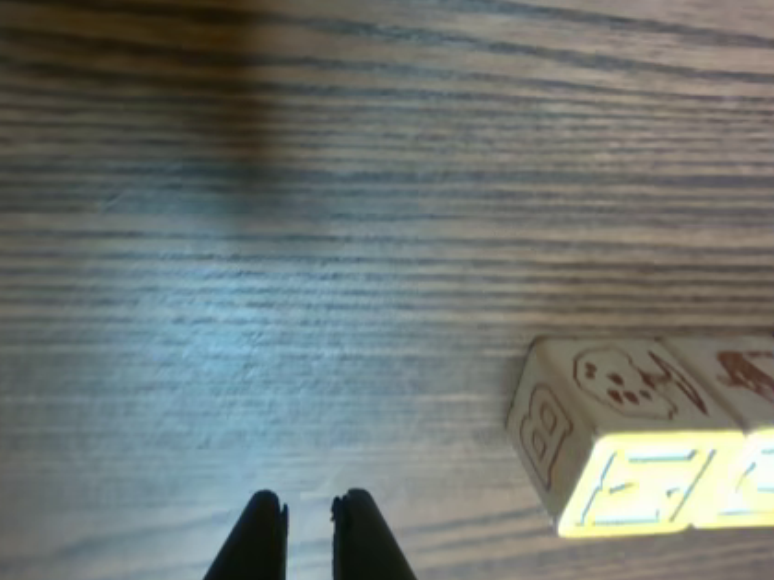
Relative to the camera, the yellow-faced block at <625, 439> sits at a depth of 110 millimeters.
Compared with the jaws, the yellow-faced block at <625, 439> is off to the right.
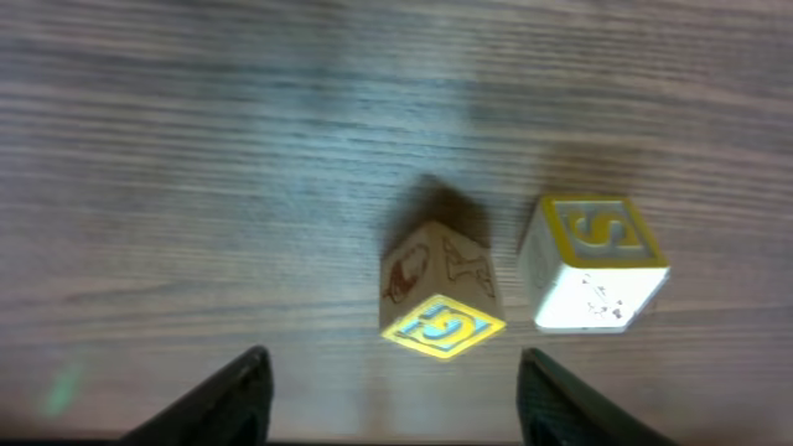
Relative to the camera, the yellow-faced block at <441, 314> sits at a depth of 120 millimeters.
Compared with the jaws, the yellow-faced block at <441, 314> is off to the right.
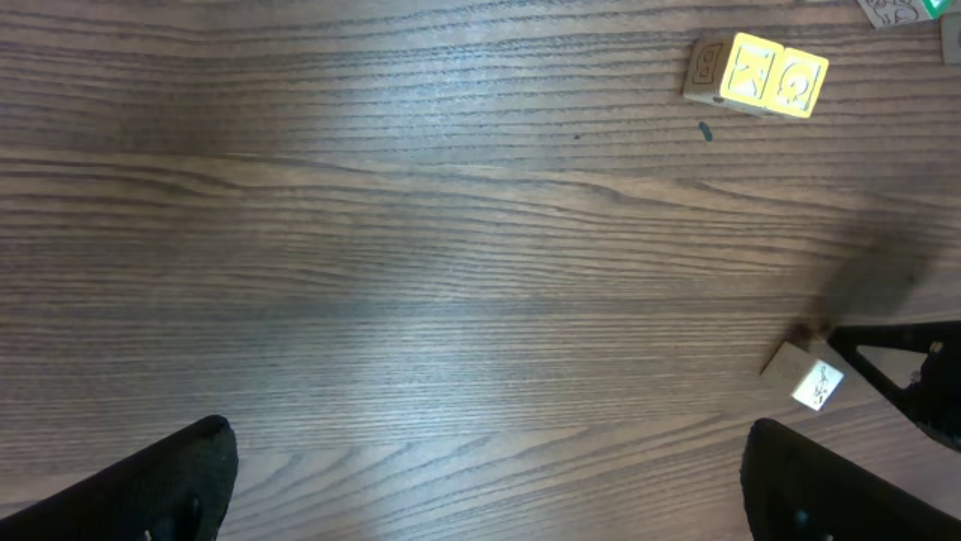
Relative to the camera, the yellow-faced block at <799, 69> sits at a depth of 244 millimeters.
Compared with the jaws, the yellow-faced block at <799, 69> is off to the right.
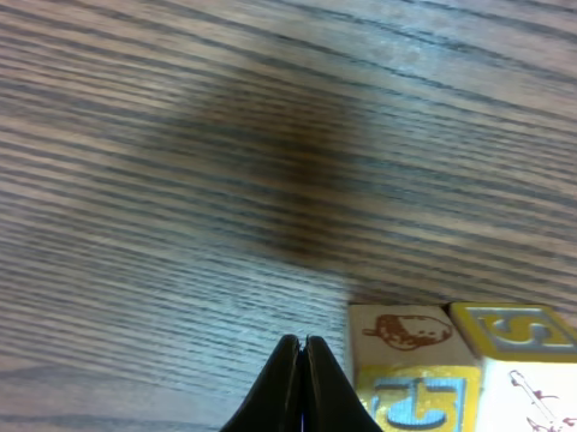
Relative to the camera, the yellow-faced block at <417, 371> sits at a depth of 91 millimeters.
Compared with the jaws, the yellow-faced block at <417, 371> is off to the right.
